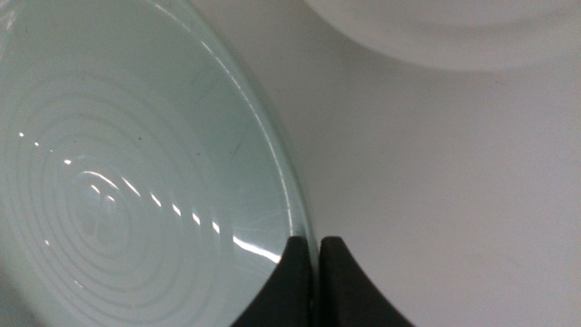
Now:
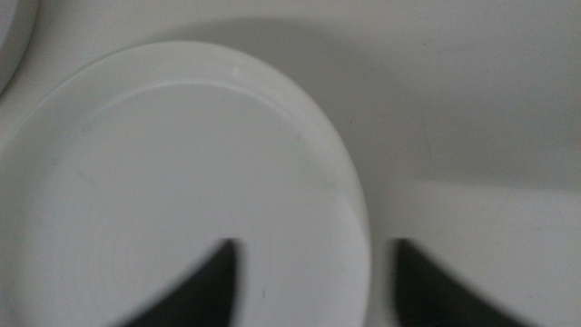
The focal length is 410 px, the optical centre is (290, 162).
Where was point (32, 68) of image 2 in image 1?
out of view
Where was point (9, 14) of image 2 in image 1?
out of view
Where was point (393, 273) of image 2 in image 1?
on the gripper
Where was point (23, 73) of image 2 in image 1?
out of view
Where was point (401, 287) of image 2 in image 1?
on the gripper
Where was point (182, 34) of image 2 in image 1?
out of view
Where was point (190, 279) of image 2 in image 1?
on the gripper
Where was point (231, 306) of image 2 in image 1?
on the gripper
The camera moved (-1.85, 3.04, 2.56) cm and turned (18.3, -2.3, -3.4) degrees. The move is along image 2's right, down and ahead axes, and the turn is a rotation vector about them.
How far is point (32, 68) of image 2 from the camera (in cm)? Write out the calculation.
Match in image 1: out of view, so can't triangulate
Depth by eye ≈ 22.0 cm
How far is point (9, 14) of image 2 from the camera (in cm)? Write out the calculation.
Match in image 1: out of view, so can't triangulate
Depth by eye ≈ 23.0 cm
